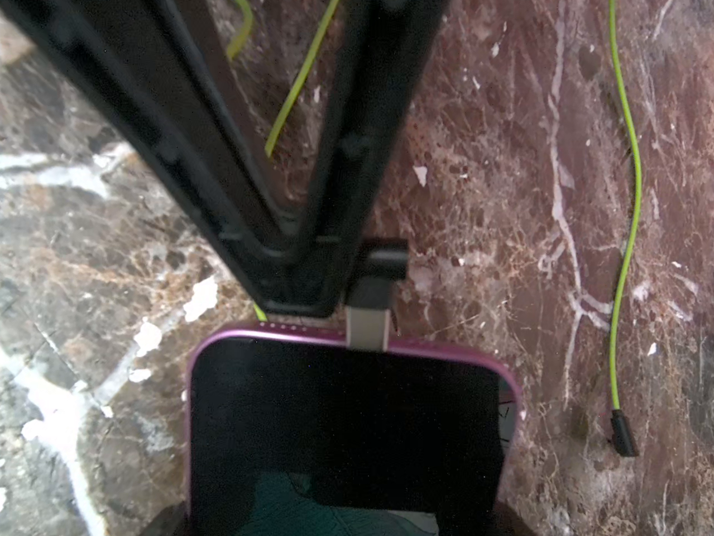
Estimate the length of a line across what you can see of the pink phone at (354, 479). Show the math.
True size ≈ 6.9 cm
Edges: (186, 479), (499, 479)
Size in the image = 499 - 186 = 313 px
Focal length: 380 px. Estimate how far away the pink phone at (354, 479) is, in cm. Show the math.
Depth = focal length × true size / size in the image = 380 × 6.9 / 313 = 8.4 cm
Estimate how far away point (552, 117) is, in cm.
18.2
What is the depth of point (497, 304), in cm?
16.9
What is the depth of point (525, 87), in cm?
17.6
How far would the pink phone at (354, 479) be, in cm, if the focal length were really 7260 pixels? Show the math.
Depth = focal length × true size / size in the image = 7260 × 6.9 / 313 = 160.0 cm
